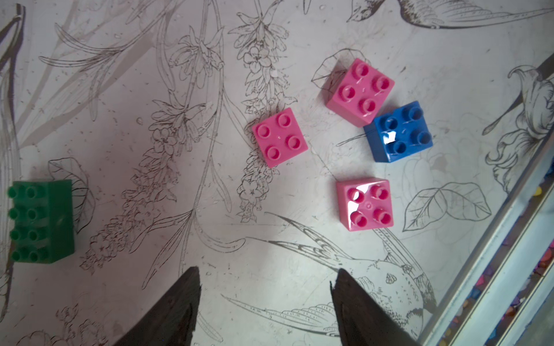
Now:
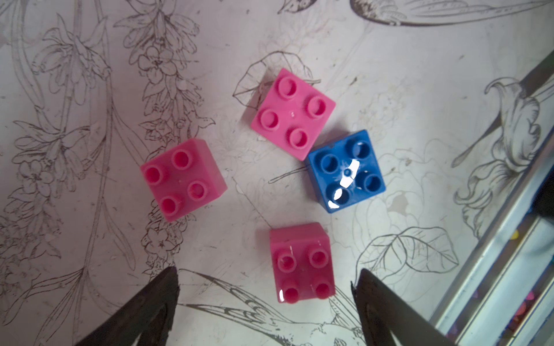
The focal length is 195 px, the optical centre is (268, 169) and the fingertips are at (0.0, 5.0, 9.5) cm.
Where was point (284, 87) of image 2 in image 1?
[360, 70]
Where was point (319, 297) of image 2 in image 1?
[383, 226]
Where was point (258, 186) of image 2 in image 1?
[328, 148]
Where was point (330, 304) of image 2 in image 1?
[383, 244]
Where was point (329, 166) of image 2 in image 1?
[391, 125]
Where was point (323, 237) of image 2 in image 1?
[384, 181]
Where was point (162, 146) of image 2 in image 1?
[257, 118]
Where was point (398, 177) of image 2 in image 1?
[438, 142]
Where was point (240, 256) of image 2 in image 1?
[312, 203]
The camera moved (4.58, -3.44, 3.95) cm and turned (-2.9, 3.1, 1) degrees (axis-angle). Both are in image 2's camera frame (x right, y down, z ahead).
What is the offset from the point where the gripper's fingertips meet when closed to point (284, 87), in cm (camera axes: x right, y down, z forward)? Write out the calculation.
In image 1: (360, 70)
Lens distortion: small
Without the rotation = (360, 70) rotated by (2.9, -3.1, -1) degrees = (348, 58)
Parallax in x = 348 − 284 = 64 px
Pixels from centre = 348 − 268 = 80 px
Depth = (focal length × move right − pixels from centre × move ahead) / parallax = (195 × 4.58 − 80 × 3.95) / 64 = (893.1 − 316) / 64 = 577.1 / 64 = 9.0 cm
Right of the camera ≈ 0.8 cm
Down from the camera ≈ -3.6 cm
From the fingertips = (right, down, depth) − fingertips = (0.8, -3.6, 9.0) − (0.0, 5.0, 9.5) = (0.8, -8.6, -0.5) cm
Between the fingers? no
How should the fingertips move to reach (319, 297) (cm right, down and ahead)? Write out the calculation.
In image 1: (383, 226)
Lens distortion: small
Without the rotation = (383, 226) rotated by (2.9, -3.1, -1) degrees = (369, 212)
Parallax in y = 212 − 297 = -85 px
Pixels from centre = 212 − 169 = 43 px
Depth = (focal length × move down − pixels from centre × move ahead) / parallax = (195 × (-3.44) − 43 × 3.95) / (-85) = (-670.8 − 169.85) / (-85) = -840.65 / (-85) = 9.9 cm
Right of the camera ≈ 2.6 cm
Down from the camera ≈ 6.1 cm
From the fingertips = (right, down, depth) − fingertips = (2.6, 6.1, 9.9) − (0.0, 5.0, 9.5) = (2.6, 1.1, 0.4) cm
Between the fingers? maybe
